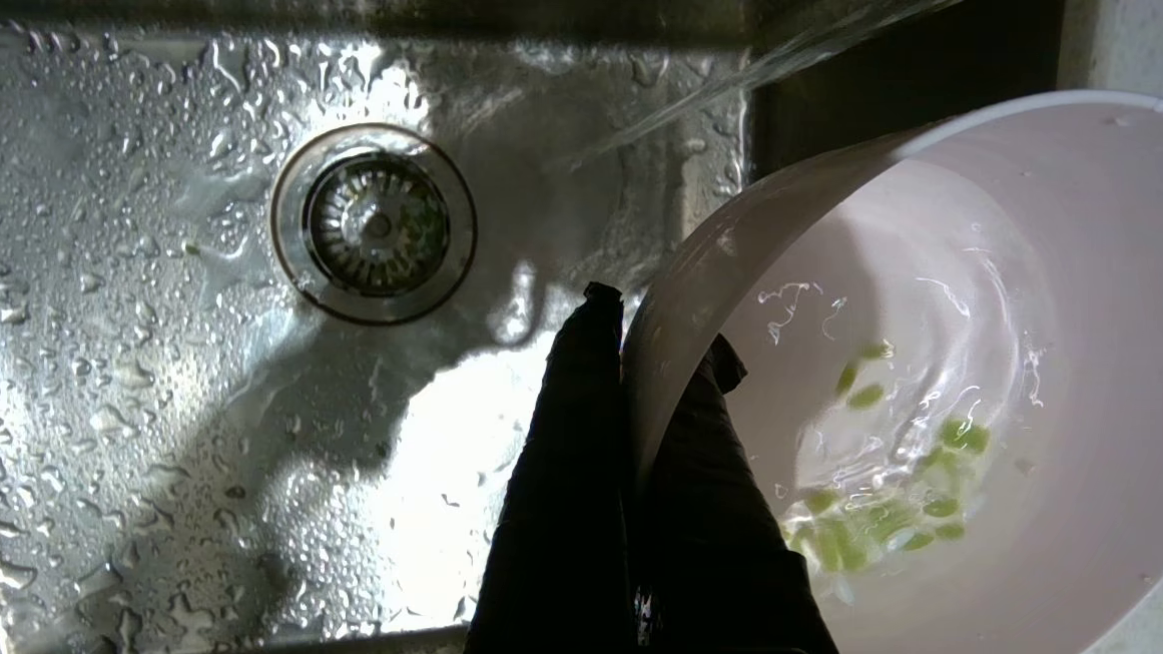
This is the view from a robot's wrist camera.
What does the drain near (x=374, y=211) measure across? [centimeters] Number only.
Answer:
12.3
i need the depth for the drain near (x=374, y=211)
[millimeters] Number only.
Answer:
407
